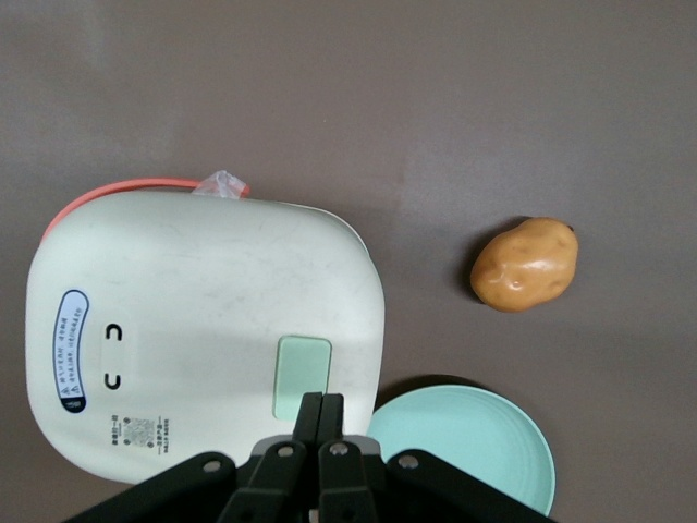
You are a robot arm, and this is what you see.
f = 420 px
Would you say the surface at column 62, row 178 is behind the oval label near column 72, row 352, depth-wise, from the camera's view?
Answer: Yes
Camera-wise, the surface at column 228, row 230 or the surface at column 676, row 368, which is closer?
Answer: The surface at column 228, row 230
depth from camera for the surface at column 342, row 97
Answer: 0.365 m
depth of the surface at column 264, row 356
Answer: 0.201 m
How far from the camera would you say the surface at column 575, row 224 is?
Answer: 0.374 m
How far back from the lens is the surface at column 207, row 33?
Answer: 0.362 m
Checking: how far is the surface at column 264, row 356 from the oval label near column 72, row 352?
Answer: 0.095 m
